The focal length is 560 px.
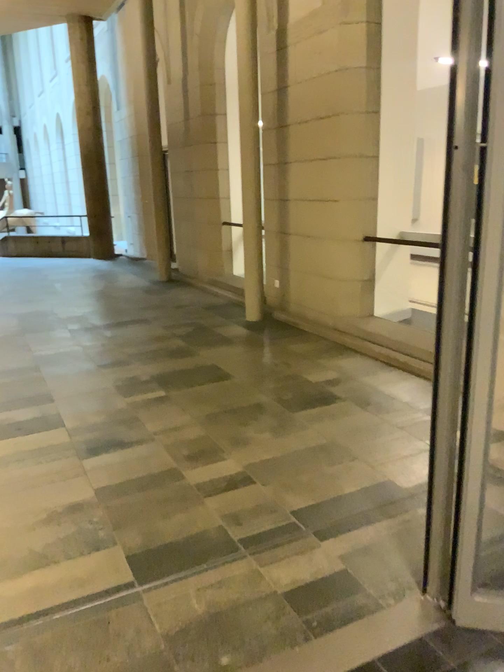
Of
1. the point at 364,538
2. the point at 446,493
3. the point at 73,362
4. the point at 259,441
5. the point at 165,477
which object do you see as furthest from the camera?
the point at 73,362

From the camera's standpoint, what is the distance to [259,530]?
8.11 ft

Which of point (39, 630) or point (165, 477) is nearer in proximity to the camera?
point (39, 630)

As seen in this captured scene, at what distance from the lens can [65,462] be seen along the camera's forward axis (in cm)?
315

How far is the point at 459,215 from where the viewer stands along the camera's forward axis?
165cm

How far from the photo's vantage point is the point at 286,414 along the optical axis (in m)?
3.68

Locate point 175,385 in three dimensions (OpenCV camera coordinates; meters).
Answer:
(-0.56, 0.43, 4.22)

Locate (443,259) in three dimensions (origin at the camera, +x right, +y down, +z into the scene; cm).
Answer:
(59, -21, 171)

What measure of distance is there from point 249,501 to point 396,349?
245cm

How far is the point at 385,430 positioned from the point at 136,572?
1.78m

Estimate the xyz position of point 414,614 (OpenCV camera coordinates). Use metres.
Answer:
(0.57, 1.00, 1.96)

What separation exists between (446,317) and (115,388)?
300 centimetres

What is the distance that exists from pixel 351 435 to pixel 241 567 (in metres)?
1.33

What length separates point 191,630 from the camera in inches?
75.3

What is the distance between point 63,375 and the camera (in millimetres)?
4570

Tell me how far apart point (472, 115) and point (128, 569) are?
6.63 ft

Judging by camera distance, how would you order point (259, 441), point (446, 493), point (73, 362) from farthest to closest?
point (73, 362), point (259, 441), point (446, 493)

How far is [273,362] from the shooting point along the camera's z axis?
15.3 ft

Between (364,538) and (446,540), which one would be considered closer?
(446,540)

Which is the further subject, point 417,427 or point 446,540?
point 417,427

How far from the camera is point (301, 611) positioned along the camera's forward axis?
6.49ft

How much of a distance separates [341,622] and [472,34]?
187 cm

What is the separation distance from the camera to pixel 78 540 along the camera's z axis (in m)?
2.44
